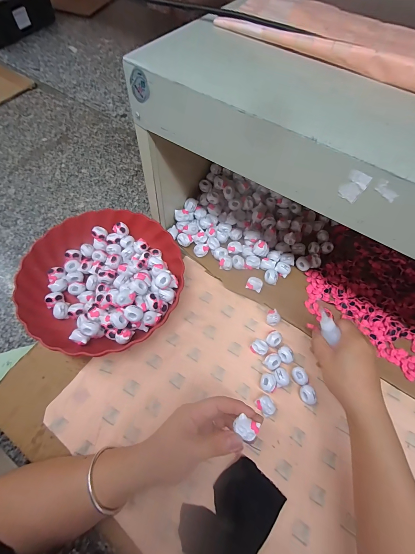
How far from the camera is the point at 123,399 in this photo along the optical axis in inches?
13.88

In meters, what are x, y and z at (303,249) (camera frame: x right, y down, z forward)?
(0.171, -0.049, 0.455)

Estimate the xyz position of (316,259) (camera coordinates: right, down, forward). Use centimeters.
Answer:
(19.0, -3.0, 44.4)

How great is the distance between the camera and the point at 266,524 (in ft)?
0.975

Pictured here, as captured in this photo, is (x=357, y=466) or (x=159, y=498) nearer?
(x=357, y=466)

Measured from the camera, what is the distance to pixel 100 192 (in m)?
0.533

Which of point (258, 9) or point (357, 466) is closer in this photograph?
point (357, 466)

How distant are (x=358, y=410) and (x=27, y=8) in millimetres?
1278

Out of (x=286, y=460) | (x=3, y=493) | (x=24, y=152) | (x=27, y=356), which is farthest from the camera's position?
(x=24, y=152)

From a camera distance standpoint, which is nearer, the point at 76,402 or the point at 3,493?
the point at 3,493

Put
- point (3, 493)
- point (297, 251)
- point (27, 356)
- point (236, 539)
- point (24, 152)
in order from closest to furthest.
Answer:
point (3, 493)
point (236, 539)
point (27, 356)
point (297, 251)
point (24, 152)

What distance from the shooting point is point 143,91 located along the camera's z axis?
25.3cm

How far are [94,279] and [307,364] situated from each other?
1.172ft

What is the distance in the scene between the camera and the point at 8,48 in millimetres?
753

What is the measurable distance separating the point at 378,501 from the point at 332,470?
0.087 meters

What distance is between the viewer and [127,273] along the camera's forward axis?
40.0cm

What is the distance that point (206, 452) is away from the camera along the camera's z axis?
25.9 cm

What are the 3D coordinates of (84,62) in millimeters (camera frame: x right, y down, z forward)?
(-364, -634, 752)

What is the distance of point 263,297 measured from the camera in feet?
1.406

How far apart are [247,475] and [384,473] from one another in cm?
15.2

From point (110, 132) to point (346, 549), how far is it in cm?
83.5

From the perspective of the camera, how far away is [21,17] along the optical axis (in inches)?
29.81

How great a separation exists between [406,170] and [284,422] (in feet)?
1.069
